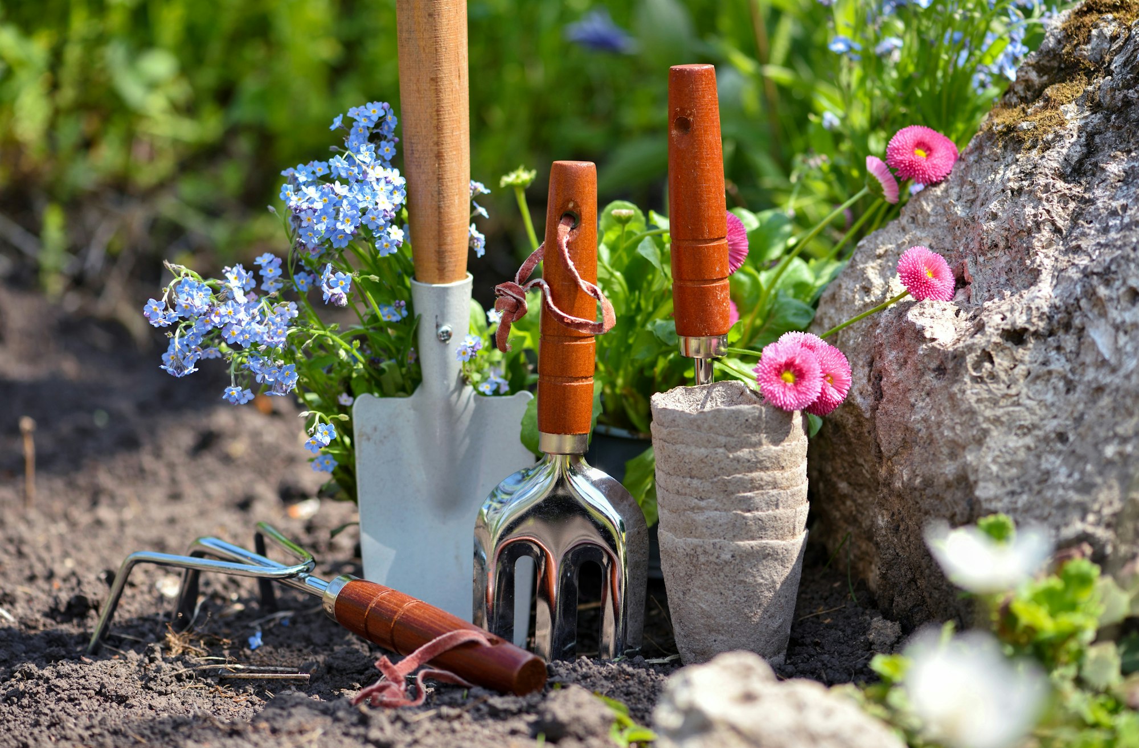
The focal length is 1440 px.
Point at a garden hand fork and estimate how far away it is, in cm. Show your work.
Pixel: (562, 478)
Opposite edges: (559, 656), (569, 164)
Span in pixels = √((569 - 559)² + (656 - 164)²) = 492 px
Real span ≈ 23.2 cm
Depth = focal length × real span / span in pixels = 1440 × 23.2 / 492 = 67.9 cm
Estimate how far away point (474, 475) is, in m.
0.763
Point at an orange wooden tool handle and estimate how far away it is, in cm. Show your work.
Pixel: (696, 201)
Opposite edges: (691, 65), (703, 333)
Span in pixels = √((703 - 691)² + (333 - 65)²) = 268 px
Real span ≈ 12.1 cm
Depth = focal length × real span / span in pixels = 1440 × 12.1 / 268 = 65.0 cm
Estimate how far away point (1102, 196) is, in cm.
65.5
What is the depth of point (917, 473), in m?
0.644
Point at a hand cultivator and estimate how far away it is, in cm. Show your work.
Pixel: (347, 611)
Opposite edges: (132, 553), (542, 662)
Span in pixels = √((542 - 132)² + (662 - 553)²) = 424 px
Real span ≈ 19.4 cm
Depth = focal length × real span / span in pixels = 1440 × 19.4 / 424 = 65.9 cm
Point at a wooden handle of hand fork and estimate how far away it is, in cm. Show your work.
Pixel: (572, 299)
Opposite edges: (562, 434), (574, 160)
Span in pixels = √((574 - 562)² + (434 - 160)²) = 274 px
Real span ≈ 12.5 cm
Depth = focal length × real span / span in pixels = 1440 × 12.5 / 274 = 65.7 cm
